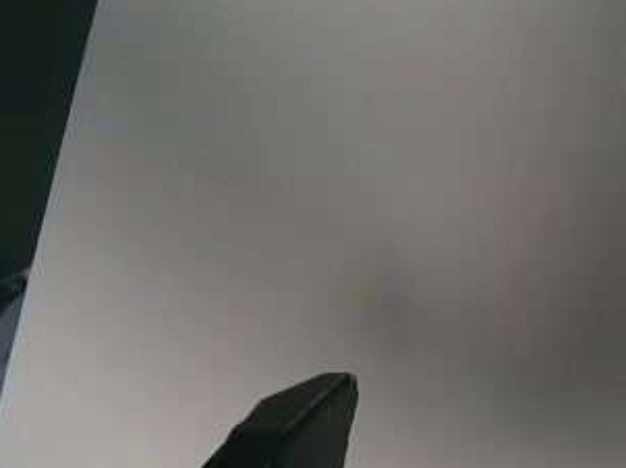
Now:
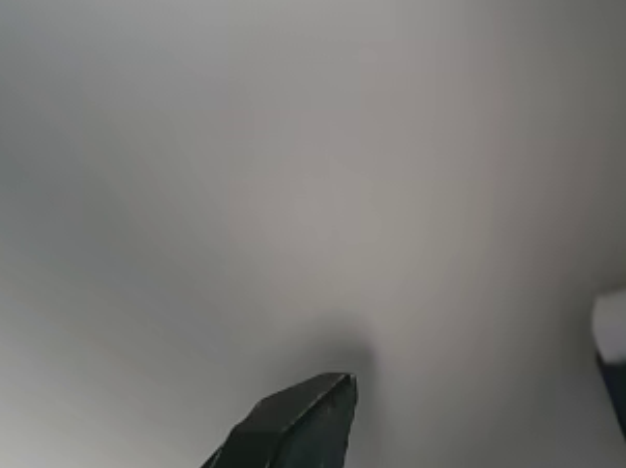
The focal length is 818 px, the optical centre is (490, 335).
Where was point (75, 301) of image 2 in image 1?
[258, 148]
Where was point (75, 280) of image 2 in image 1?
[261, 128]
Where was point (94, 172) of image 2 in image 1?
[289, 28]
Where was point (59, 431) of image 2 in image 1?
[227, 275]
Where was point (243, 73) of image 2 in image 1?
out of view
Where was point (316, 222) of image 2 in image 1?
[469, 67]
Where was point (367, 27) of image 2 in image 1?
out of view
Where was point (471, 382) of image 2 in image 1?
[587, 215]
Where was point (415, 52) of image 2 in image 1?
out of view
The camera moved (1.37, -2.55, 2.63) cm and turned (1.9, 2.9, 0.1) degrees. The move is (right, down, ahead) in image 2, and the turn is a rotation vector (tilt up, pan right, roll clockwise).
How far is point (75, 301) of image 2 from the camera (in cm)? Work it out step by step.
In image 1: (258, 148)
Lens distortion: too large to triangulate
Estimated depth: about 12.8 cm
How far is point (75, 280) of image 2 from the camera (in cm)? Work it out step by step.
In image 1: (261, 128)
Lens distortion: too large to triangulate
Estimated depth: about 12.6 cm
